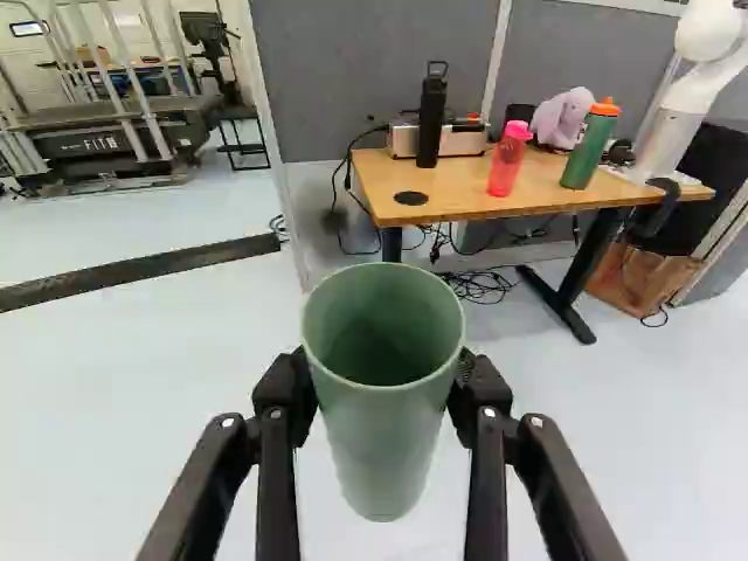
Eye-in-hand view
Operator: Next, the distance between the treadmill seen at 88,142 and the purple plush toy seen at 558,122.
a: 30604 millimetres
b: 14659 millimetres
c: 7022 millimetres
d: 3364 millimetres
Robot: d
